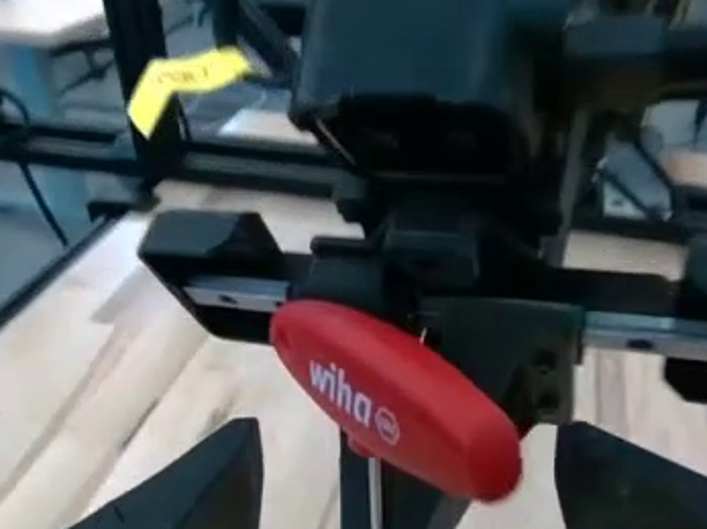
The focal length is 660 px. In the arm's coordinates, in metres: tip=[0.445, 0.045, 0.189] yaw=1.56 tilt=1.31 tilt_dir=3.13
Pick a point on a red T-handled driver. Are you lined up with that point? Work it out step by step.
Red T-handled driver: at (404, 403)
Going straight down, the gripper lands: below the picture
Error right in the picture ~ -0.001 m
Error up in the picture ~ 0.010 m
Picture right, in the arm's axes = (cos(yaw), sin(yaw)) = (cos(1.56), sin(1.56)) = (0.011, 1.000)
Picture up, in the arm's axes = (-sin(yaw), cos(yaw)) = (-1.000, 0.011)
Move = error right * picture right + error up * picture up = -0.001 * (0.011, 1.000) + 0.010 * (-1.000, 0.011) = (-0.010, -0.001) m
Goal = tip + move = (0.445, 0.045) + (-0.010, -0.001) = (0.435, 0.044) m
Length of the move = sqrt((-0.010)**2 + (-0.001)**2) = 0.010 m
Lined up (within 0.02 m)? 0.010 < 0.02, so yes
